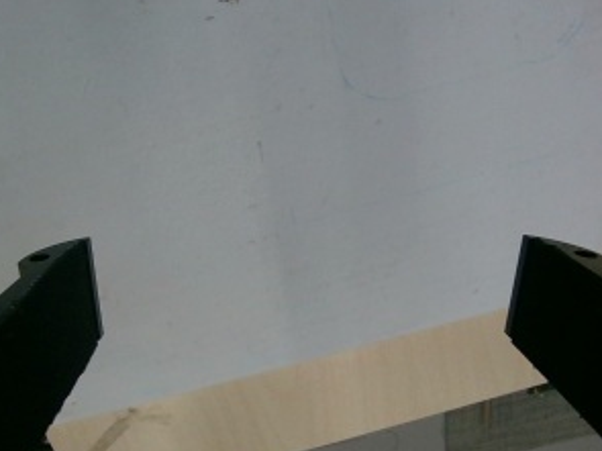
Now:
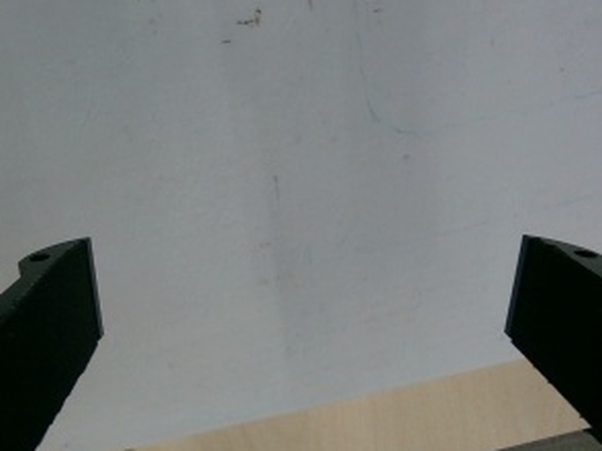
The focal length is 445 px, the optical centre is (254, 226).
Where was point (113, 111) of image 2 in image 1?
[109, 85]
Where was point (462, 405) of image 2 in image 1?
[443, 358]
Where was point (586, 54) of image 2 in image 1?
[538, 22]
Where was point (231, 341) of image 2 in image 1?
[224, 300]
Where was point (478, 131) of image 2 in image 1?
[443, 96]
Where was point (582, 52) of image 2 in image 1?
[534, 20]
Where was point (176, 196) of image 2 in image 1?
[169, 163]
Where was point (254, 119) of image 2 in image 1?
[237, 89]
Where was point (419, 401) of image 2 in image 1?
[403, 355]
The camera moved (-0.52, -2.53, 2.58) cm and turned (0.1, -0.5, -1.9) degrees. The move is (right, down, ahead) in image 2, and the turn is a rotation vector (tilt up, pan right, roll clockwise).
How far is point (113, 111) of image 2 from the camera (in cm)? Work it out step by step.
In image 1: (109, 85)
Lens distortion: small
With the camera's turn undone = (109, 85) rotated by (-0.1, 0.5, 1.9) degrees = (118, 82)
Parallax in y = 82 - 111 = -29 px
Pixels from centre = 82 - 226 = -144 px
Depth = (focal length * move down - pixels from centre * move ahead) / parallax = (445 * (-2.53) - (-144) * 2.58) / (-29) = (-1125.85 - (-371.52)) / (-29) = -754.33 / (-29) = 26.0 cm
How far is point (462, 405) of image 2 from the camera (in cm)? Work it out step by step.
In image 1: (443, 358)
Lens distortion: small
With the camera's turn undone = (443, 358) rotated by (-0.1, 0.5, 1.9) degrees = (443, 366)
Parallax in y = 366 - 405 = -39 px
Pixels from centre = 366 - 226 = 140 px
Depth = (focal length * move down - pixels from centre * move ahead) / parallax = (445 * (-2.53) - 140 * 2.58) / (-39) = (-1125.85 - 361.2) / (-39) = -1487.05 / (-39) = 38.1 cm
